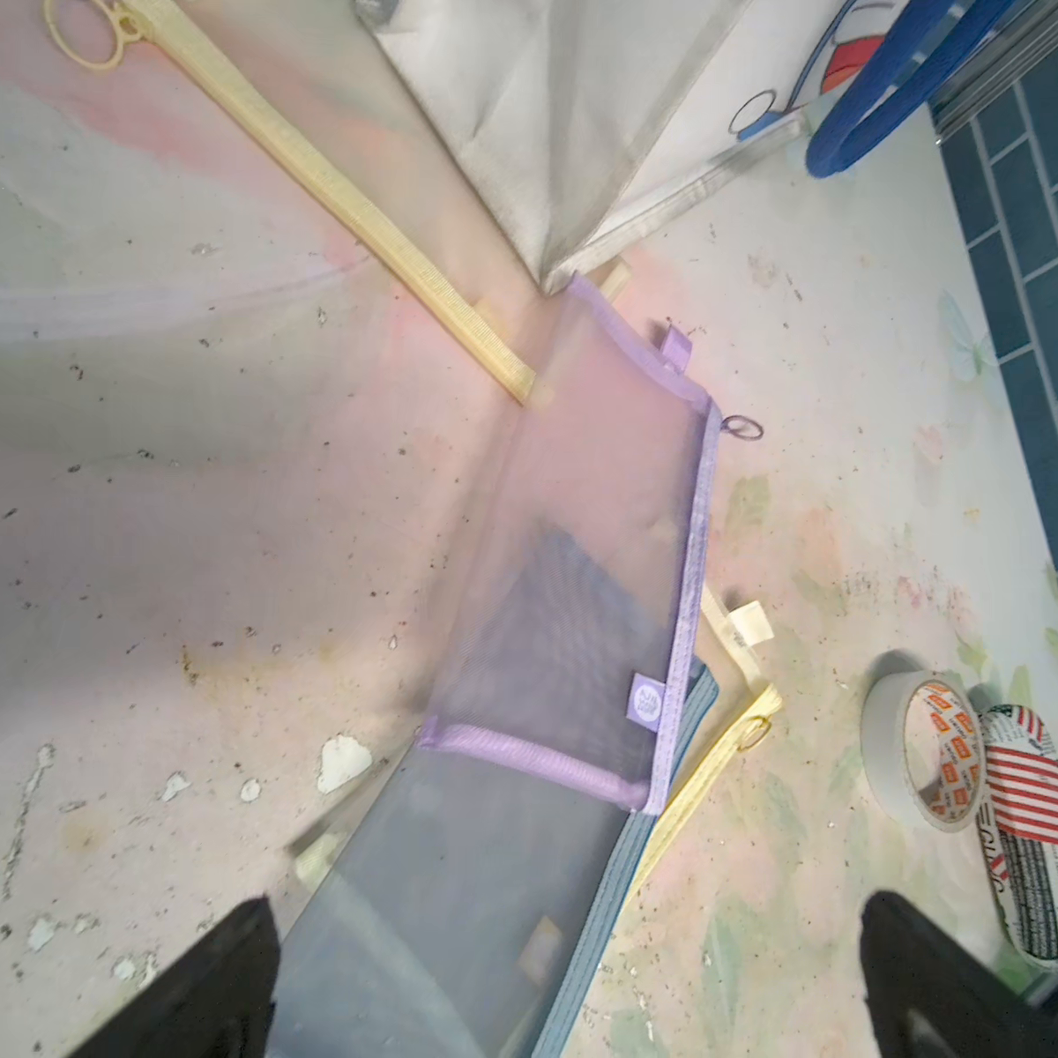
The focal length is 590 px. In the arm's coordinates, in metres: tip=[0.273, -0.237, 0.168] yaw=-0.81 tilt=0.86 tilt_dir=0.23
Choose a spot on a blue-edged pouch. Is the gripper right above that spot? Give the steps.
Blue-edged pouch: at (455, 897)
Spot straight below the gripper: (360, 799)
Error right in the picture: about 0.040 m
Error up in the picture: about -0.037 m
Picture right, in the arm's axes = (cos(yaw), sin(yaw)) = (cos(-0.81), sin(-0.81)) = (0.689, -0.724)
Picture up, in the arm's axes = (-sin(yaw), cos(yaw)) = (0.724, 0.689)
Move = error right * picture right + error up * picture up = 0.040 * (0.689, -0.724) + (-0.037) * (0.724, 0.689) = (0.001, -0.054) m
New position = tip + move = (0.273, -0.237) + (0.001, -0.054) = (0.274, -0.291) m
Length of the move = sqrt(0.001^2 + (-0.054)^2) = 0.054 m
Lined up (within 0.02 m)? 0.054 >= 0.02, so no
